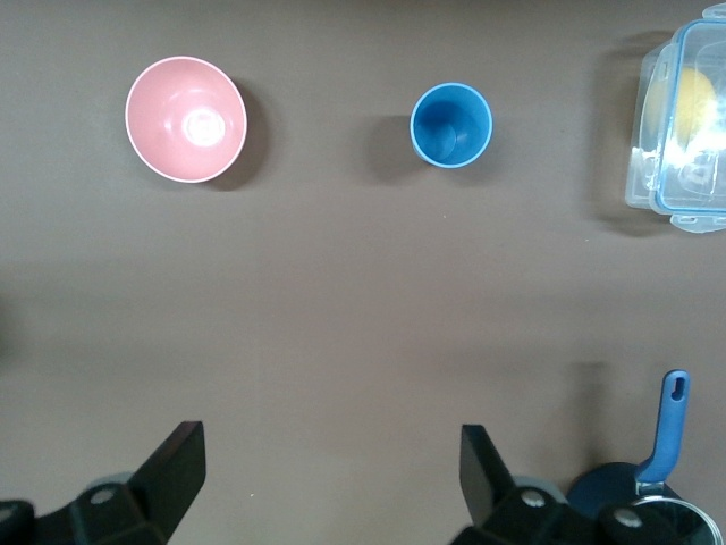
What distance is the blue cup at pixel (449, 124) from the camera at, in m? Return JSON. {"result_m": 0.524}
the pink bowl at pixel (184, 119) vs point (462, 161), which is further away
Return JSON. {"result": "pink bowl at pixel (184, 119)"}
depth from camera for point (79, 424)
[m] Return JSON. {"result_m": 0.605}
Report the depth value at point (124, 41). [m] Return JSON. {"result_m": 0.522}
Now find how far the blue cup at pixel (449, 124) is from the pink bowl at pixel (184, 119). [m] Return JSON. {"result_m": 0.320}
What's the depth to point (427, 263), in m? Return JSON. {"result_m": 0.570}
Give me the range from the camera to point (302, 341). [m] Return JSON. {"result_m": 0.586}
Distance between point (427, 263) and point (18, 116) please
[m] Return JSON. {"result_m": 0.539}
